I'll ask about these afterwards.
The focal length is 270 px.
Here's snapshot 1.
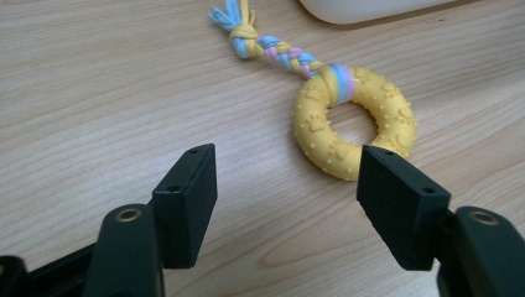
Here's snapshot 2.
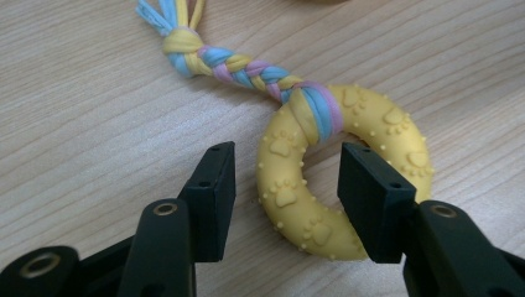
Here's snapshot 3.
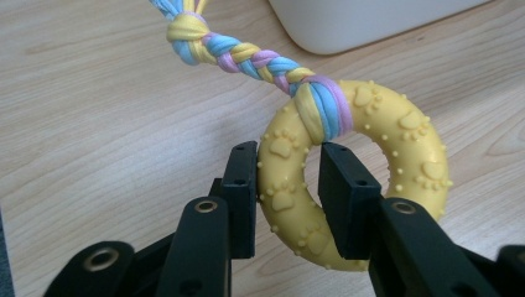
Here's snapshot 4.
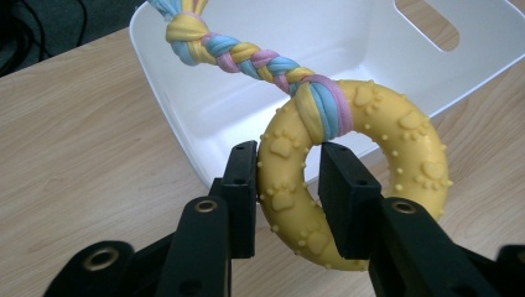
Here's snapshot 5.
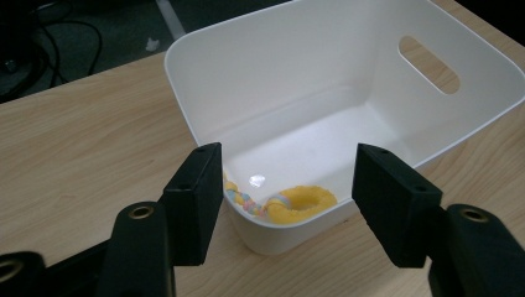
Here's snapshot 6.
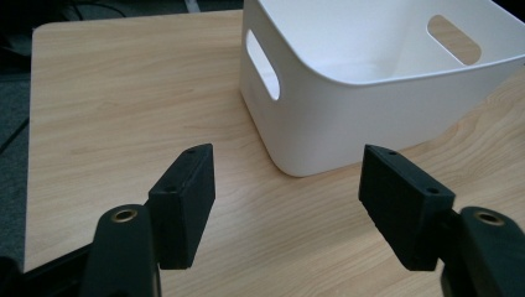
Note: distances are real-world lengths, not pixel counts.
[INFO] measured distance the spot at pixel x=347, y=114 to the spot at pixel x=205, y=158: 14.8 cm.
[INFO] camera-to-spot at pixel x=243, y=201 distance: 27.8 cm.
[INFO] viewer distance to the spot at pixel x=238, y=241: 25.4 cm.
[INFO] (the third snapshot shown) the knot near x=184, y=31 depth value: 9.9 cm.
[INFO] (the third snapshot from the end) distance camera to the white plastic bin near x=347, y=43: 35.4 cm.
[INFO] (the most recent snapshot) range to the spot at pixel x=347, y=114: 20.8 cm.
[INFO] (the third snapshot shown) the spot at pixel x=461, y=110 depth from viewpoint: 21.1 cm.
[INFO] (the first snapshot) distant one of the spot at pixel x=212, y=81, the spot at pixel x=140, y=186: The spot at pixel x=212, y=81.
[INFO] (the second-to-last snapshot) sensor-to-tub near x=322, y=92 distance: 38.2 cm.
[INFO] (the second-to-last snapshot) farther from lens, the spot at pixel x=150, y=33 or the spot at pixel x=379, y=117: The spot at pixel x=150, y=33.
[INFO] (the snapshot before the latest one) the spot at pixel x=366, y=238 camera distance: 29.3 cm.
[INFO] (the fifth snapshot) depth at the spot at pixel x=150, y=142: 34.1 cm.
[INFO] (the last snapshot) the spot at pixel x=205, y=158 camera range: 9.0 cm.
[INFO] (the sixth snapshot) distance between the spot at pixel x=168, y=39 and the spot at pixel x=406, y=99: 34.6 cm.
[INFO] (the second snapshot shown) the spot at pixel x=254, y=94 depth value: 13.0 cm.
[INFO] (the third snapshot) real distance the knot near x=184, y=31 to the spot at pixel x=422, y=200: 10.0 cm.
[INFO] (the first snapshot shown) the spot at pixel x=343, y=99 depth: 15.7 cm.
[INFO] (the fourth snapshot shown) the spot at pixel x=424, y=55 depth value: 27.5 cm.
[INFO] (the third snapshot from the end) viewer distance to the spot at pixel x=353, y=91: 8.9 cm.
